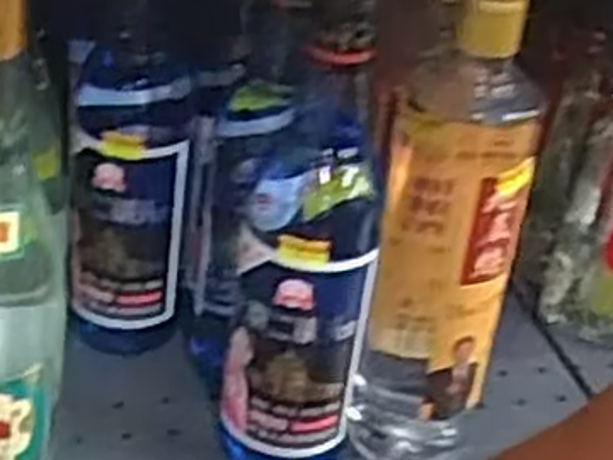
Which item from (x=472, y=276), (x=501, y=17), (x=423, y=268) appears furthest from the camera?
(x=423, y=268)

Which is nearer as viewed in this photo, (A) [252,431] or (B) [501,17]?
(B) [501,17]

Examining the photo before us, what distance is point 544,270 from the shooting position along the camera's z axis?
75.9 centimetres

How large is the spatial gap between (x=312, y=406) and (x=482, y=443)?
4.52 inches

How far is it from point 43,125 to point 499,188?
0.24 metres

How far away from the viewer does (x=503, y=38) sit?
513mm

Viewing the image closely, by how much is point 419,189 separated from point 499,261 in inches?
2.63

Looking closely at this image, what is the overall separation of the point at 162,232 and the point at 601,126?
0.844 feet

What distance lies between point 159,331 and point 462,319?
186 mm

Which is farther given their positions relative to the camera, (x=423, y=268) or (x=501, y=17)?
(x=423, y=268)

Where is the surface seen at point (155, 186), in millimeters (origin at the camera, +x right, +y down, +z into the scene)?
(-79, -23, 615)

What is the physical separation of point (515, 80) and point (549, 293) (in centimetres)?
27.3

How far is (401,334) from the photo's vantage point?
653 mm

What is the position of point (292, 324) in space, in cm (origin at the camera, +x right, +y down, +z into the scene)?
(-0.7, 4.3, 55.2)

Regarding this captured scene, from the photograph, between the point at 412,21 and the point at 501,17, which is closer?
the point at 501,17

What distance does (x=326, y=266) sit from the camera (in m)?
0.53

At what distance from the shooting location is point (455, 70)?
0.53 metres

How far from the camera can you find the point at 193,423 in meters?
0.63

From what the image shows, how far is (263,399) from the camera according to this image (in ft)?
1.90

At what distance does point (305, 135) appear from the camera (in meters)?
0.55

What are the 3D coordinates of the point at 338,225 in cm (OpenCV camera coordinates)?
(1.4, -0.2, 54.9)

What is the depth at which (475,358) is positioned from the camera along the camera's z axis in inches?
23.30

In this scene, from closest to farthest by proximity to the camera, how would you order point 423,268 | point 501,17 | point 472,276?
1. point 501,17
2. point 472,276
3. point 423,268
